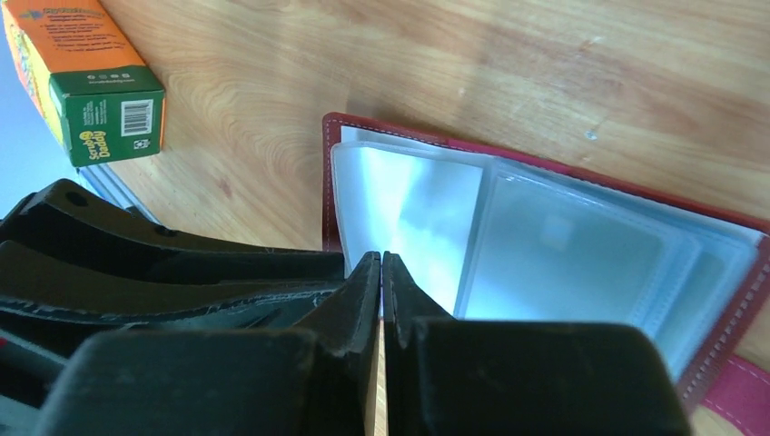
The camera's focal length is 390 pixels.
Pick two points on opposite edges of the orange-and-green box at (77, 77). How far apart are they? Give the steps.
Actual size ≈ 9.1 cm
Endpoints: (35, 104), (130, 45)
Apparent size = √((130 − 35)² + (104 − 45)²) = 112 px
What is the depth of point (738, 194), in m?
0.102
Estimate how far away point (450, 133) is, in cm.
15.3
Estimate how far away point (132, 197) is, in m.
0.451
